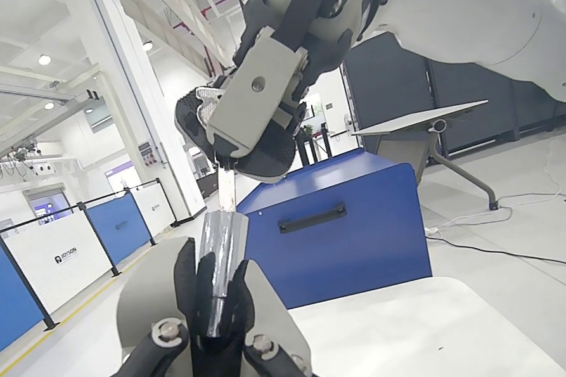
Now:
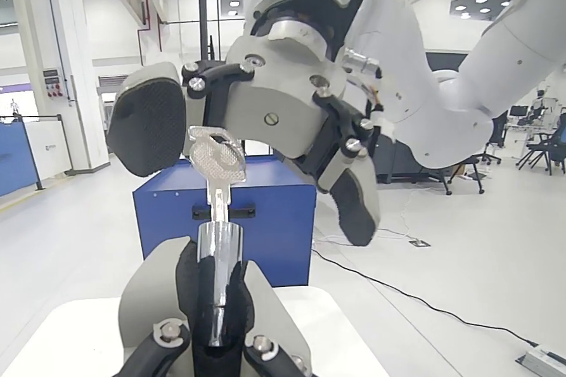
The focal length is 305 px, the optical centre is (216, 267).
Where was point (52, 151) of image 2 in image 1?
[157, 210]
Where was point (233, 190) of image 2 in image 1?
[320, 193]
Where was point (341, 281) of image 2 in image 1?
[485, 266]
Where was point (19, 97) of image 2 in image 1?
[125, 174]
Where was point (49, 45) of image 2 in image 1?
[138, 124]
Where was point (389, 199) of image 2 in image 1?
[522, 157]
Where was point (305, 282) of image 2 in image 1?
[429, 274]
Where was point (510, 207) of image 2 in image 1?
out of view
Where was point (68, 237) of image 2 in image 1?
hidden
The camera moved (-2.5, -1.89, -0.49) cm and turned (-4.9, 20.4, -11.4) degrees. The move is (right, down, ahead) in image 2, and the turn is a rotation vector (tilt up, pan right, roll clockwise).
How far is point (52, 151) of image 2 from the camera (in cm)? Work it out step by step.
Same point in image 1: (157, 210)
Lens distortion: small
Without the rotation = (157, 210) rotated by (4.9, -20.4, 11.4) degrees = (46, 148)
Shift in x = 46 - 52 = -6 px, too small to triangulate
Depth ≈ 540.5 cm
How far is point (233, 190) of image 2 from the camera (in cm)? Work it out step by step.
Same point in image 1: (320, 193)
Lens distortion: small
Without the rotation = (320, 193) rotated by (4.9, -20.4, 11.4) degrees = (224, 181)
Shift in x = 224 - 233 = -9 px, too small to triangulate
Depth ≈ 66.3 cm
